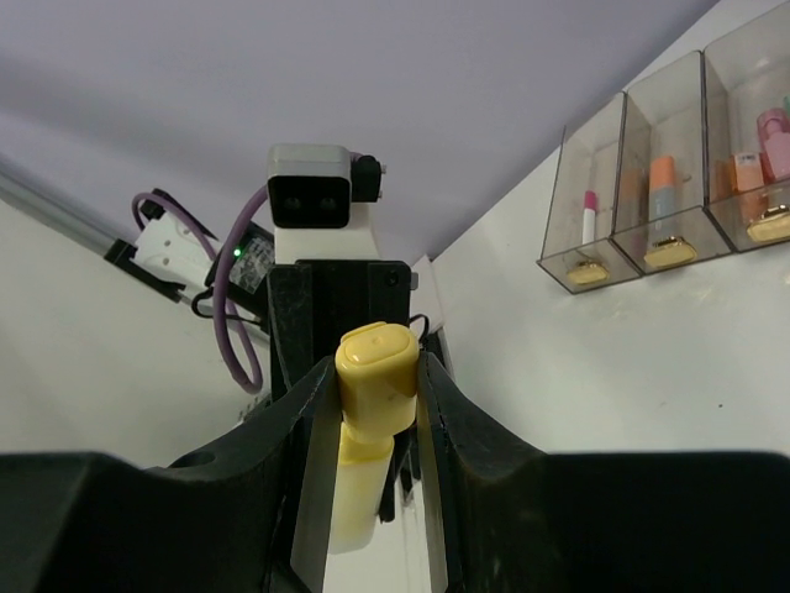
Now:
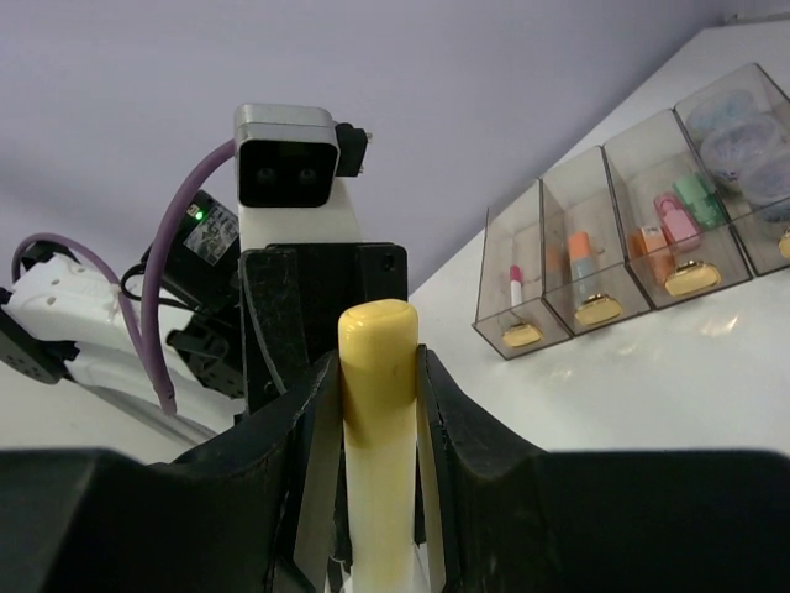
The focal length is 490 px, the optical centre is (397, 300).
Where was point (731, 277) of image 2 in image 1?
out of view
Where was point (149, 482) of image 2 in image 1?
on the gripper
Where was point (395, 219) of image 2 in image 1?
[466, 137]
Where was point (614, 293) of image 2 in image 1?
[689, 235]
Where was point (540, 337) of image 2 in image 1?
[606, 276]
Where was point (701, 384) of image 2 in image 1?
[773, 341]
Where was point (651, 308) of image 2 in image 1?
[731, 251]
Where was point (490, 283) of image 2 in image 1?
[561, 212]
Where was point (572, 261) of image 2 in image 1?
[651, 191]
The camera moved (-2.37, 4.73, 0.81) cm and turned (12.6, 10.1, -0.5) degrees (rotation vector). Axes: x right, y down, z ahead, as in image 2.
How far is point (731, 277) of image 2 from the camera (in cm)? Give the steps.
Match in image 1: out of view, so can't triangulate
Estimated depth ≈ 39.2 cm
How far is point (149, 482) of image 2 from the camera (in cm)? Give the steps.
Match in image 1: it moves with the camera, so can't triangulate
Estimated depth ≈ 3.9 cm
